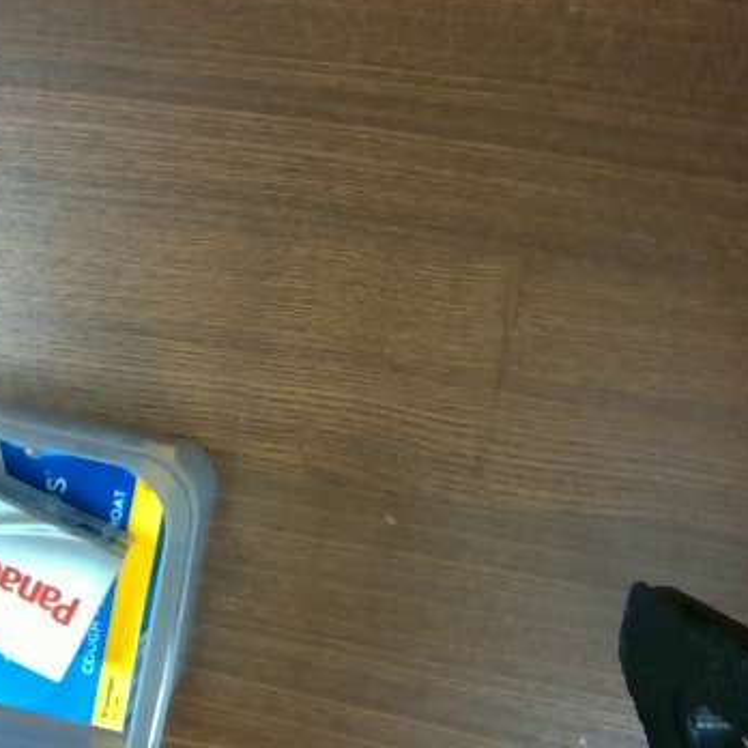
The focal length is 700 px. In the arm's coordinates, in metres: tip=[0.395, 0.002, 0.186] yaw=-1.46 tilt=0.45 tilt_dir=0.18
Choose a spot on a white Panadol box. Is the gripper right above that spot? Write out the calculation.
White Panadol box: pixel (13, 594)
Spot straight below the gripper: (322, 452)
Error right in the picture ~ -0.103 m
Error up in the picture ~ -0.042 m
Picture right, in the arm's axes = (cos(yaw), sin(yaw)) = (cos(-1.46), sin(-1.46)) = (0.111, -0.994)
Picture up, in the arm's axes = (-sin(yaw), cos(yaw)) = (0.994, 0.111)
Move = error right * picture right + error up * picture up = -0.103 * (0.111, -0.994) + (-0.042) * (0.994, 0.111) = (-0.053, 0.098) m
Goal = tip + move = (0.395, 0.002) + (-0.053, 0.098) = (0.342, 0.100) m
Length of the move = sqrt((-0.053)**2 + 0.098**2) = 0.111 m
Lined up (within 0.02 m)? 0.111 >= 0.02, so no
